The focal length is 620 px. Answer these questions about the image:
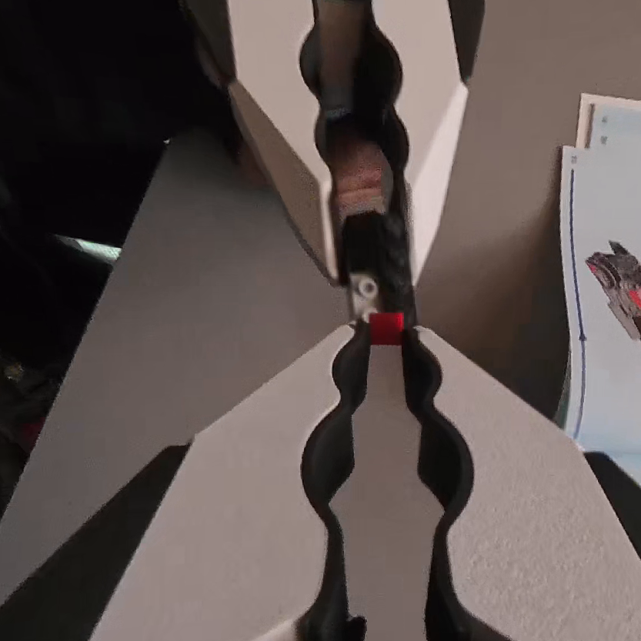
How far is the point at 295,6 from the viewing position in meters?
0.20

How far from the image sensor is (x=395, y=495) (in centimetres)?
27.6

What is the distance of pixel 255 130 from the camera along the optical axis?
0.600 ft

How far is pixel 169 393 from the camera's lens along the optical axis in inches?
11.91

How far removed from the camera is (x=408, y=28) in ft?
0.65

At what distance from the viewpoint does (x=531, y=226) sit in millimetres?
305

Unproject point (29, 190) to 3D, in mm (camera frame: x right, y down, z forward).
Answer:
(-157, -68, 379)

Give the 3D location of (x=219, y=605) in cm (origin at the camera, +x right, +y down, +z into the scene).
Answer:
(-1.1, 3.3, 7.0)

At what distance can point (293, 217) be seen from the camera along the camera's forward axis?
17.6cm

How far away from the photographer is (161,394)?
0.30 meters
